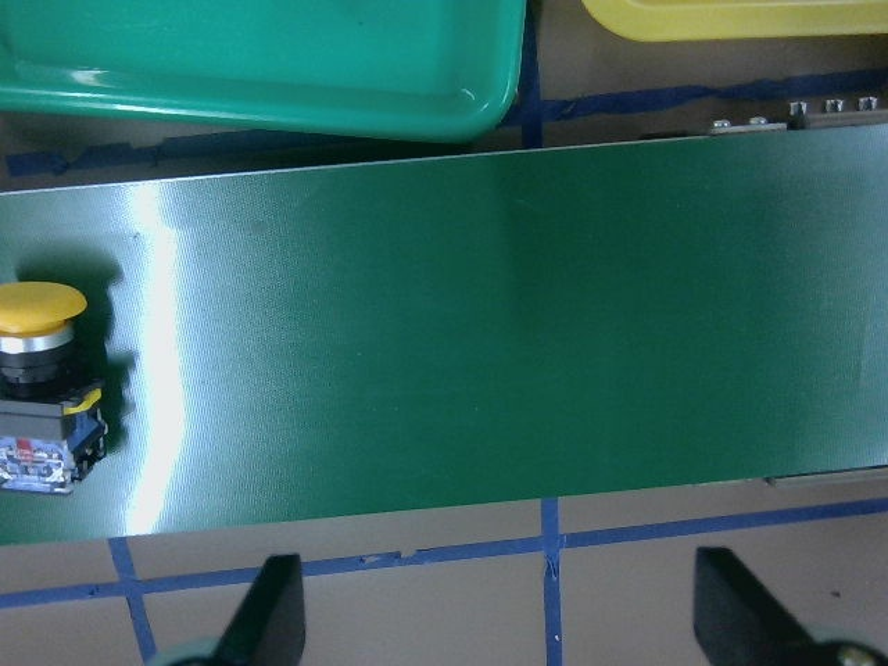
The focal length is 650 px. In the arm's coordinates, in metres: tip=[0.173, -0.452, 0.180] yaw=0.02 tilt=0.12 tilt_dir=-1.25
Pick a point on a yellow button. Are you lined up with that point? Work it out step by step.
Yellow button: pixel (35, 308)
Going straight down, the gripper lands at: (465, 408)
Offset right in the picture ~ -0.162 m
Offset up in the picture ~ 0.051 m
Picture right, in the arm's axes = (cos(yaw), sin(yaw)) = (cos(0.02), sin(0.02)) = (1.000, 0.020)
Picture up, in the arm's axes = (-sin(yaw), cos(yaw)) = (-0.020, 1.000)
Move = offset right * picture right + offset up * picture up = -0.162 * (1.000, 0.020) + 0.051 * (-0.020, 1.000) = (-0.163, 0.048) m
Goal = tip + move = (0.173, -0.452) + (-0.163, 0.048) = (0.010, -0.404) m
Length of the move = sqrt((-0.163)**2 + 0.048**2) = 0.170 m
Lined up (within 0.02 m)? 0.170 >= 0.02, so no
